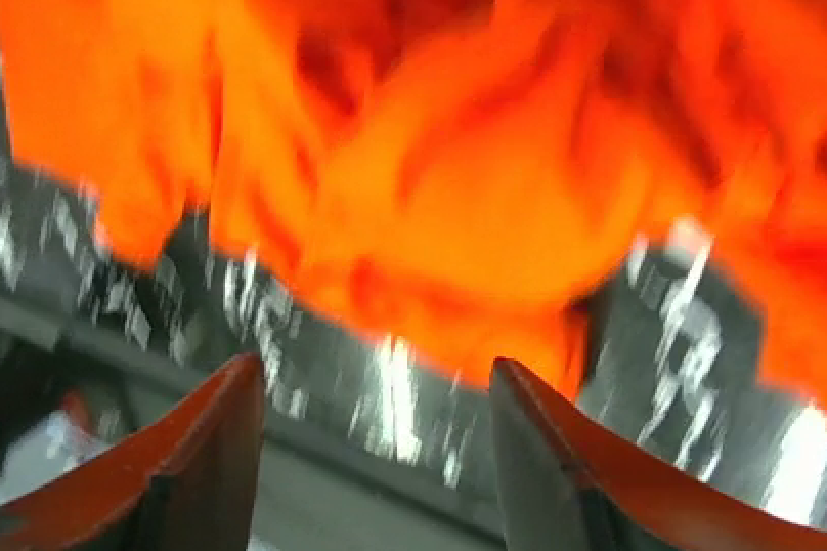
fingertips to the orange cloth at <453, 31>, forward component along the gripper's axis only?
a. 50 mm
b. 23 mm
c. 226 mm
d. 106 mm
d

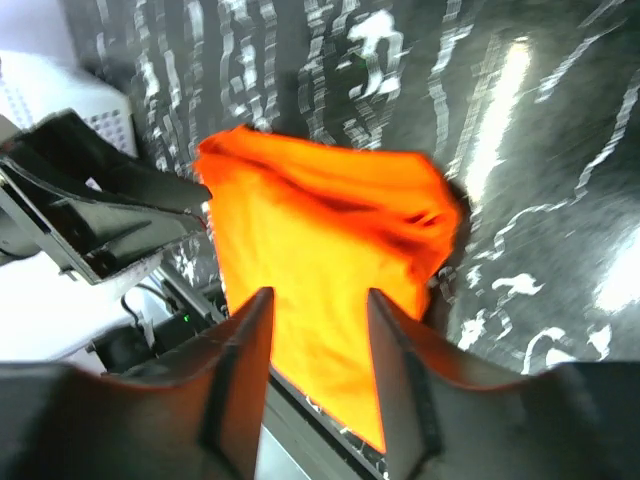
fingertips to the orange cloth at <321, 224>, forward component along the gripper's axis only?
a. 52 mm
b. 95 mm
b

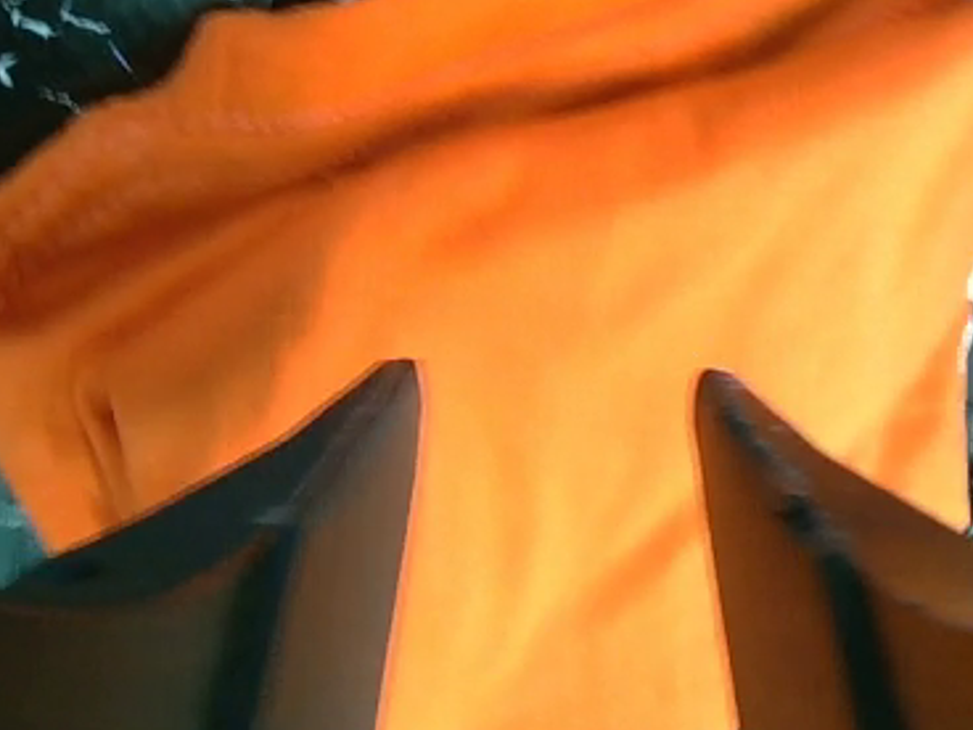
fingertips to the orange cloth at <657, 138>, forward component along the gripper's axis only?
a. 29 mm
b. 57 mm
b

